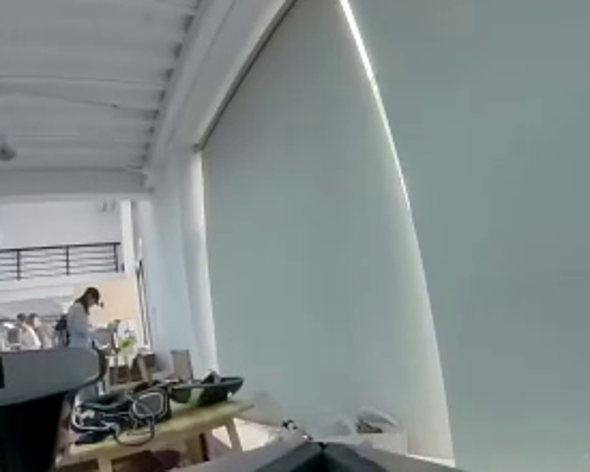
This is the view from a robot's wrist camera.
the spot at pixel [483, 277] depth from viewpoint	0.721 metres
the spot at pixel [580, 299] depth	0.523 metres
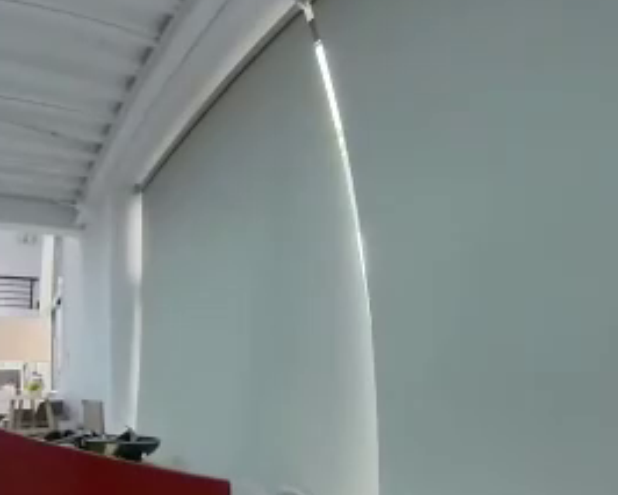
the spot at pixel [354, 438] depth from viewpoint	0.944 metres
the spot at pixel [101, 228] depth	2.476 metres
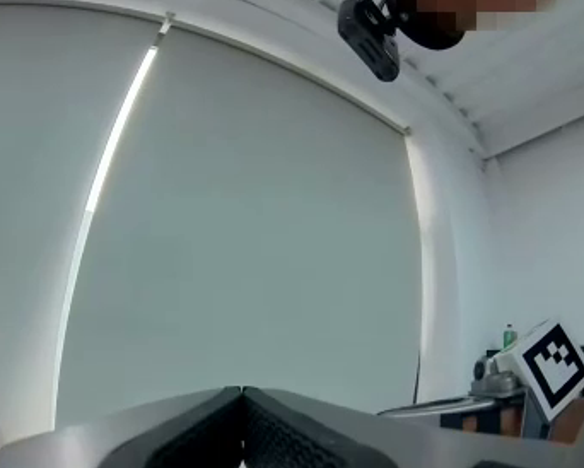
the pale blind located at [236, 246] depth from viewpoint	0.943 metres
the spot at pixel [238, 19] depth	1.155 metres
